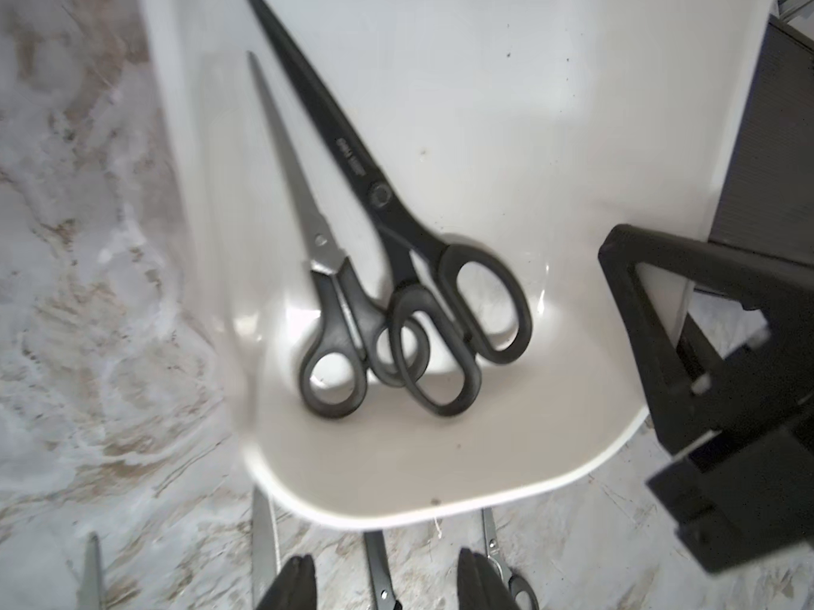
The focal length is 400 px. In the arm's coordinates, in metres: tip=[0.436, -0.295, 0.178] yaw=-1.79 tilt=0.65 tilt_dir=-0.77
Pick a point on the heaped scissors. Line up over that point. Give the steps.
Heaped scissors: at (406, 238)
Going straight down, the gripper lands at: (293, 453)
Gap right in the image ≈ 0.039 m
Gap up in the image ≈ 0.104 m
Image right, in the arm's axes = (cos(yaw), sin(yaw)) = (cos(-1.79), sin(-1.79)) = (-0.217, -0.976)
Image up, in the arm's axes = (-sin(yaw), cos(yaw)) = (0.976, -0.217)
Move = gap right × image right + gap up × image up = 0.039 × (-0.217, -0.976) + 0.104 × (0.976, -0.217) = (0.093, -0.061) m
Target = tip + move = (0.436, -0.295) + (0.093, -0.061) = (0.529, -0.356) m
Length of the move = √(0.093² + (-0.061)²) = 0.111 m
Lined up before moving (within 0.02 m)? 0.111 ≥ 0.02, so no
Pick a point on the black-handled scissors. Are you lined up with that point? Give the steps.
Black-handled scissors: at (334, 274)
Going straight down, the gripper lands at: (293, 453)
Gap right in the image ≈ 0.009 m
Gap up in the image ≈ 0.090 m
Image right, in the arm's axes = (cos(yaw), sin(yaw)) = (cos(-1.79), sin(-1.79)) = (-0.217, -0.976)
Image up, in the arm's axes = (-sin(yaw), cos(yaw)) = (0.976, -0.217)
Move = gap right × image right + gap up × image up = 0.009 × (-0.217, -0.976) + 0.090 × (0.976, -0.217) = (0.086, -0.028) m
Target = tip + move = (0.436, -0.295) + (0.086, -0.028) = (0.522, -0.323) m
Length of the move = √(0.086² + (-0.028)²) = 0.090 m
Lined up (within 0.02 m)? 0.090 ≥ 0.02, so no
